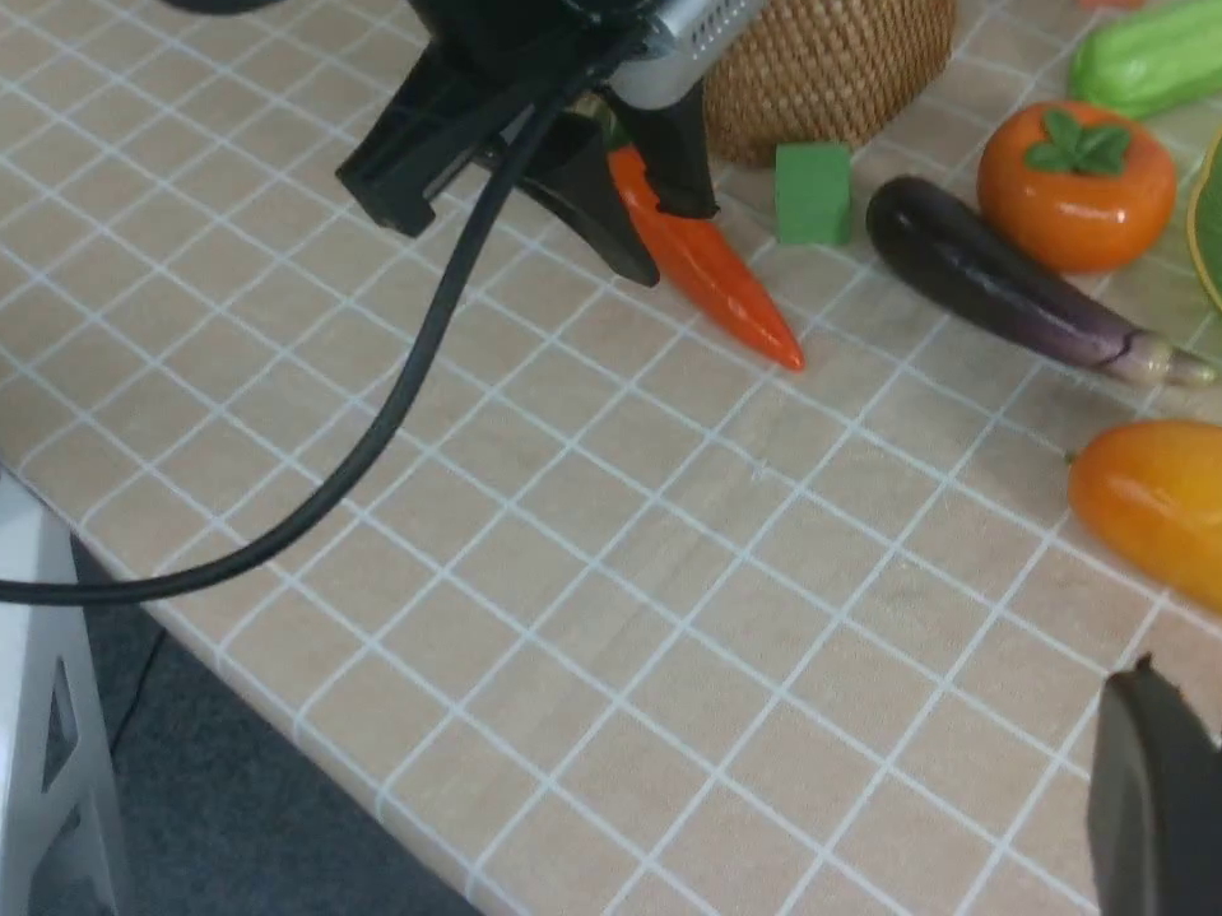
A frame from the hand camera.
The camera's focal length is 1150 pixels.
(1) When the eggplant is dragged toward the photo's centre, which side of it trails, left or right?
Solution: right
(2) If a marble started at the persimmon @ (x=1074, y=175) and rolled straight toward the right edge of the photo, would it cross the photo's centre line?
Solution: no
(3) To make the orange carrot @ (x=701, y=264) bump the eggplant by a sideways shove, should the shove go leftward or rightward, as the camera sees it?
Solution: rightward
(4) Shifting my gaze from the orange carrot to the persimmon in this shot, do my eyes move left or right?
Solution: right
